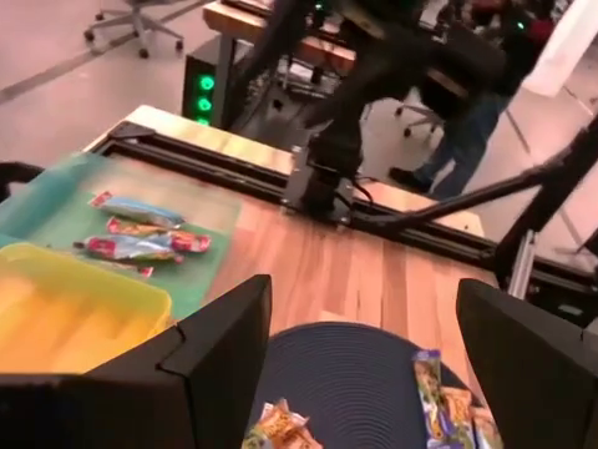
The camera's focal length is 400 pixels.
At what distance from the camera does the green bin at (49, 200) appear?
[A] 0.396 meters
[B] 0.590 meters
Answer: B
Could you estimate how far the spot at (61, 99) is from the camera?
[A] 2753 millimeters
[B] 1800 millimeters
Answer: A
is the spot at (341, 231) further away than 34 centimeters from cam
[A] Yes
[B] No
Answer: A
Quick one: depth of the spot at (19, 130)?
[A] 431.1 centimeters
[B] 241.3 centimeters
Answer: B
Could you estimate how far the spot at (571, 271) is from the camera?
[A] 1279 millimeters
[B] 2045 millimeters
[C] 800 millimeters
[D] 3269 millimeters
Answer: C
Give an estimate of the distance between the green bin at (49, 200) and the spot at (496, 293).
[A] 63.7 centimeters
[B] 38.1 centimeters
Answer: A
